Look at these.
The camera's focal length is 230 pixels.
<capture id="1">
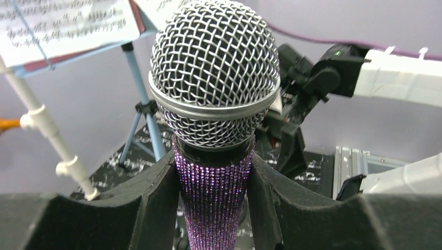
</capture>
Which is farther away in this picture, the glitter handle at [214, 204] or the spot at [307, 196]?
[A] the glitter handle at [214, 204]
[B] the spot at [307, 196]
[A]
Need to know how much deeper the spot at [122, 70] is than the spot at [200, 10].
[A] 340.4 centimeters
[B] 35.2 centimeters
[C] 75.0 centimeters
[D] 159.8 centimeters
[C]
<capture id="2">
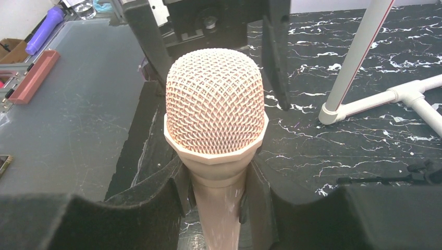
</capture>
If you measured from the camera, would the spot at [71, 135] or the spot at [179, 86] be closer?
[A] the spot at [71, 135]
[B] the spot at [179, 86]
[B]
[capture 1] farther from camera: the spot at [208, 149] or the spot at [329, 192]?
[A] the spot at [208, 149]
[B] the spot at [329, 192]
[B]
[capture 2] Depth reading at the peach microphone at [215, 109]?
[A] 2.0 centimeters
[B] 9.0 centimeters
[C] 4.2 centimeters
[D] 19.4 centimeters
[B]
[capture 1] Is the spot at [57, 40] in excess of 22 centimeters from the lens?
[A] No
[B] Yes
[B]
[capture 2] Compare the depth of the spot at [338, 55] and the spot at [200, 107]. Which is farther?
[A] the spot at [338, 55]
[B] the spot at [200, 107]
[A]
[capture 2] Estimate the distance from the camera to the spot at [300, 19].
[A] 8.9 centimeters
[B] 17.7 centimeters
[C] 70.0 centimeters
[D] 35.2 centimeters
[C]
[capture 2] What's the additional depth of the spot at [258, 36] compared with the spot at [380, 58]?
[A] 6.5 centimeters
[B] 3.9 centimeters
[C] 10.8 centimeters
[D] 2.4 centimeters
[C]
